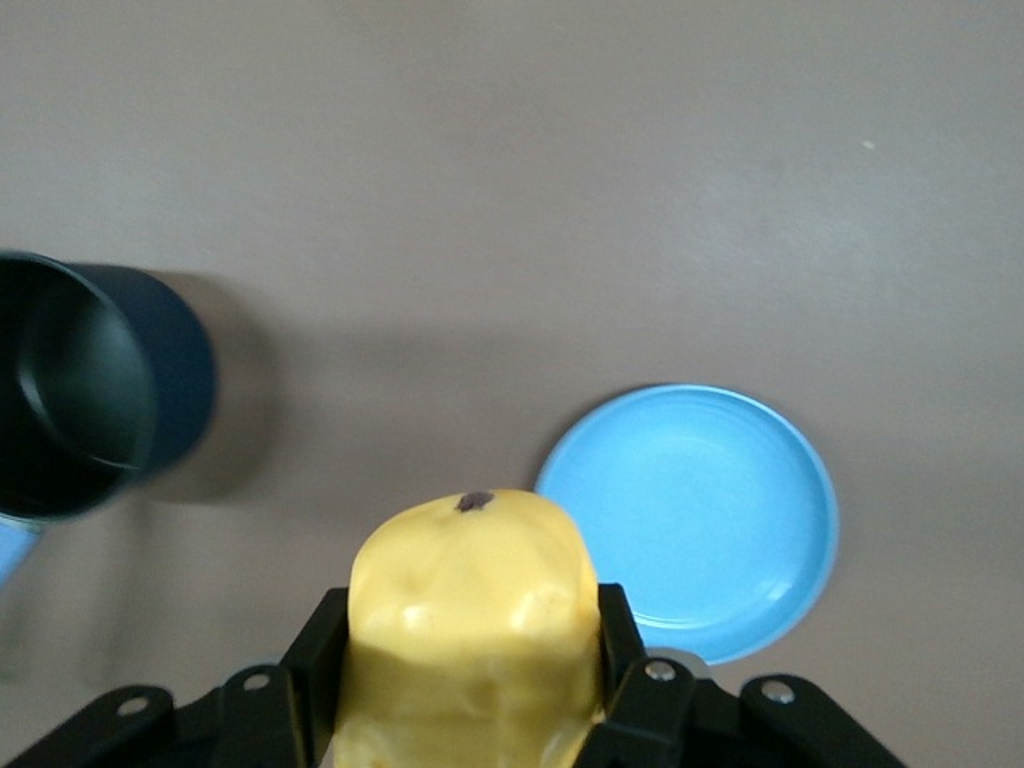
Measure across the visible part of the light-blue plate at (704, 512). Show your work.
True span ≈ 19.1 cm
Edges: (621, 395), (790, 628)
Apparent span = √((790 - 621)² + (628 - 395)²) = 288 px
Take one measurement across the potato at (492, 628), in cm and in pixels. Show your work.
True span ≈ 5.3 cm
Edges: (349, 628), (600, 628)
Apparent span = 600 - 349 = 251 px
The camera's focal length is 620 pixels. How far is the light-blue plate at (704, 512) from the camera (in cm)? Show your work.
Depth = focal length × true span / apparent span = 620 × 19.1 / 288 = 41.1 cm
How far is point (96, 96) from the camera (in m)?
0.43
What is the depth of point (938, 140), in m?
0.38
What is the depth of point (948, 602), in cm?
42.1
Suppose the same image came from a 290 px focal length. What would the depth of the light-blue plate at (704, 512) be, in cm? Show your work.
Depth = focal length × true span / apparent span = 290 × 19.1 / 288 = 19.2 cm
